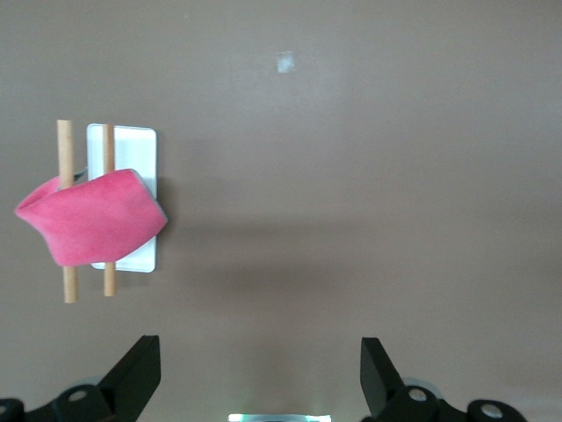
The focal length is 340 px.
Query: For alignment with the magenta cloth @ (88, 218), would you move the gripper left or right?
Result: left
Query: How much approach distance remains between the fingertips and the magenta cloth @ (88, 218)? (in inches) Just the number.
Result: 10.7
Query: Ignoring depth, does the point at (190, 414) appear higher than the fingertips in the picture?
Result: no
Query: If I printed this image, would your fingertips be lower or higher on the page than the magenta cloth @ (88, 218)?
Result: lower
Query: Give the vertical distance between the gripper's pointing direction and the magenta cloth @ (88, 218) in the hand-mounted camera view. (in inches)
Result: up 1.3
